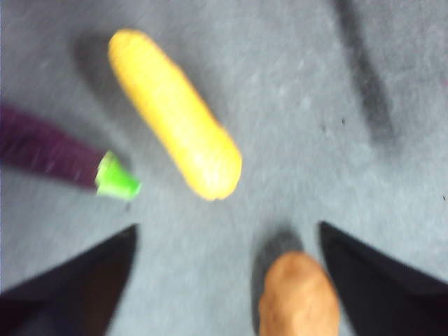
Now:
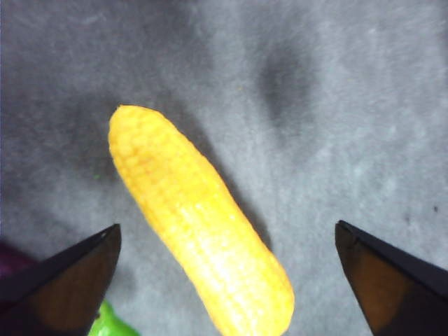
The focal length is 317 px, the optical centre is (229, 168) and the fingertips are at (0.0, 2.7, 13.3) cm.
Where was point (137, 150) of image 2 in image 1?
[128, 54]
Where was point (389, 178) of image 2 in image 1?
[304, 97]
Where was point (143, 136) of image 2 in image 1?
[132, 45]
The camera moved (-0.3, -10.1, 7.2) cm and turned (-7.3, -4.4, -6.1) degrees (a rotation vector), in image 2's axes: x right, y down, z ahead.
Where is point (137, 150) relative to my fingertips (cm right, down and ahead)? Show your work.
Same point in image 1: (128, 54)
Lens distortion: small
With the camera's turn undone = (128, 54) rotated by (7.3, 4.4, 6.1) degrees = (164, -1)
Parallax in y = -1 - 150 = -151 px
Pixels from centre = -1 - 168 = -169 px
Depth = (focal length * move down - pixels from centre * move ahead) / parallax = (317 * (-10.1) - (-169) * 7.2) / (-151) = (-3201.7 - (-1216.8)) / (-151) = -1984.9 / (-151) = 13.1 cm
Right of the camera = (x - centre x) * depth / focal length = (137 - 229) * 13.1 / 317 = -3.8 cm
Down from the camera = (y - centre y) * depth / focal length = (150 - 168) * 13.1 / 317 = -0.7 cm
From the fingertips = (right, down, depth) - fingertips = (-3.8, -0.7, 13.1) - (0.0, 2.7, 13.3) = (-3.8, -3.4, -0.2) cm
Would the fingertips close on that exact spot? no
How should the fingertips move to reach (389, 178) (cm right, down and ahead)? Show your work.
Same point in image 1: (304, 97)
Lens distortion: small
With the camera's turn undone = (304, 97) rotated by (7.3, 4.4, 6.1) degrees = (343, 61)
Parallax in y = 61 - 178 = -117 px
Pixels from centre = 61 - 168 = -107 px
Depth = (focal length * move down - pixels from centre * move ahead) / parallax = (317 * (-10.1) - (-107) * 7.2) / (-117) = (-3201.7 - (-770.4)) / (-117) = -2431.3 / (-117) = 20.8 cm
Right of the camera = (x - centre x) * depth / focal length = (389 - 229) * 20.8 / 317 = 10.5 cm
Down from the camera = (y - centre y) * depth / focal length = (178 - 168) * 20.8 / 317 = 0.7 cm
From the fingertips = (right, down, depth) - fingertips = (10.5, 0.7, 20.8) - (0.0, 2.7, 13.3) = (10.5, -2.0, 7.5) cm
Would the fingertips close on that exact spot? no
